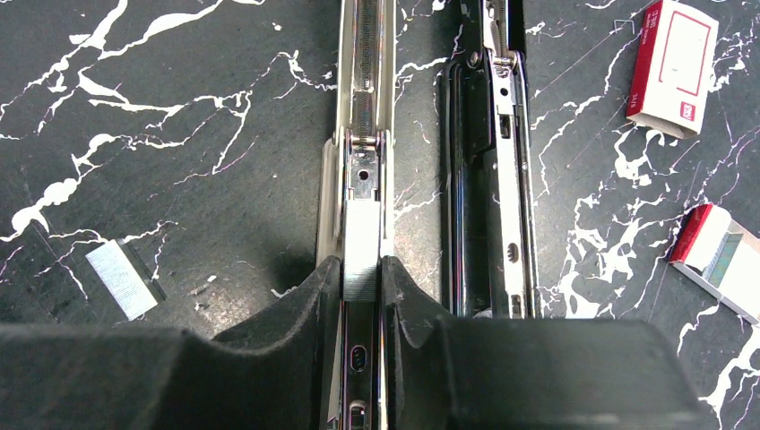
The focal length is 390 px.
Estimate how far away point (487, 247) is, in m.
0.18
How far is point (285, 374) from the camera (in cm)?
6.8
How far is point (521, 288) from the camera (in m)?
0.16
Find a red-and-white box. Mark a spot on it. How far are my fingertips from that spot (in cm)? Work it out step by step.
Where the fingertips would meet: pixel (360, 265), depth ≈ 14.9 cm
Red-and-white box: pixel (679, 30), depth ≈ 21.3 cm
Forward = object depth - fingertip depth = 21.3 - 14.9 = 6.4 cm
Right of the fingertips ≈ 17.3 cm
Down from the fingertips ≈ -12.2 cm
Straight-line distance = √(forward² + right² + down²) = √(6.4² + 17.3² + (-12.2)²) = 22.1 cm
